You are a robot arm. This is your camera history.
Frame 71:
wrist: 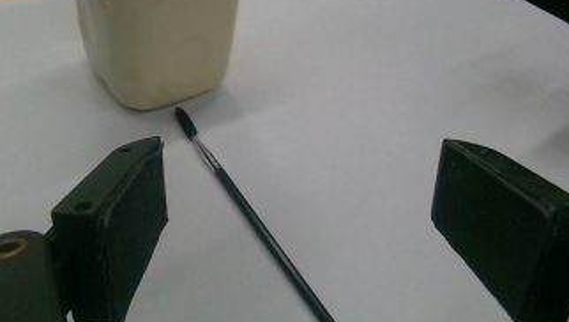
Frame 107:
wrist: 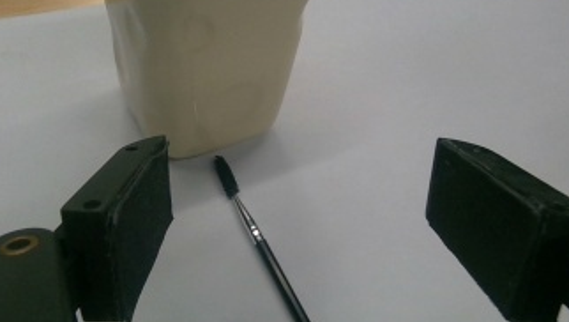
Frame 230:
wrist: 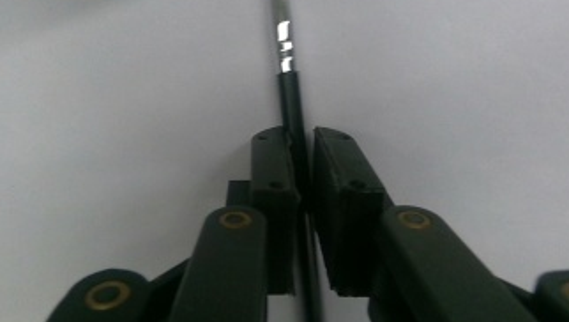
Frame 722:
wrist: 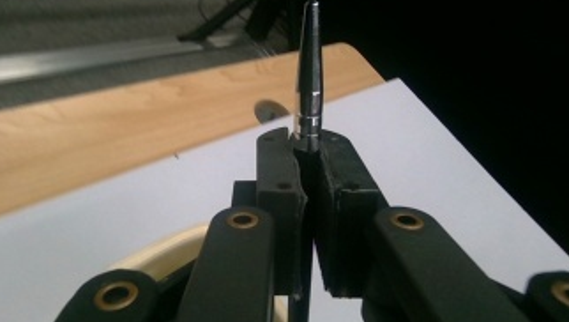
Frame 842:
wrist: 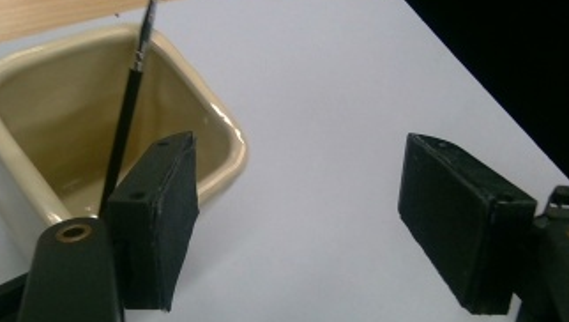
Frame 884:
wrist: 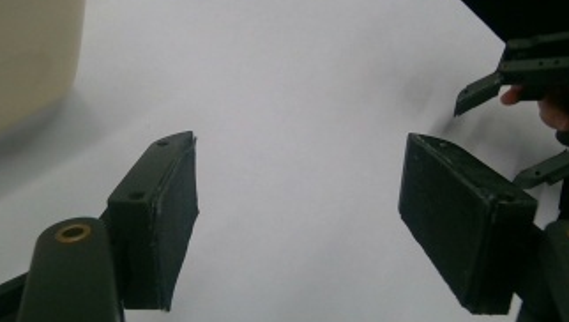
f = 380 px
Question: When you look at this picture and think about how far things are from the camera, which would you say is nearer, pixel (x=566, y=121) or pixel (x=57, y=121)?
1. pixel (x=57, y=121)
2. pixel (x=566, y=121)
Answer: 1. pixel (x=57, y=121)

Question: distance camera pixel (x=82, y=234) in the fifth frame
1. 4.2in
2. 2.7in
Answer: 2. 2.7in

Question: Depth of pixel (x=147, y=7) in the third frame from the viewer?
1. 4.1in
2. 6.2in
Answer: 1. 4.1in

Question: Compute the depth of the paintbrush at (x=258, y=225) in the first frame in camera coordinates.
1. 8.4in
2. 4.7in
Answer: 1. 8.4in

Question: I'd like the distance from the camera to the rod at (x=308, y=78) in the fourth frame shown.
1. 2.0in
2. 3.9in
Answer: 2. 3.9in

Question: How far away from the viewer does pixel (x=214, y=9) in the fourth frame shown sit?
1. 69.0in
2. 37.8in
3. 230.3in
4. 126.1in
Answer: 1. 69.0in

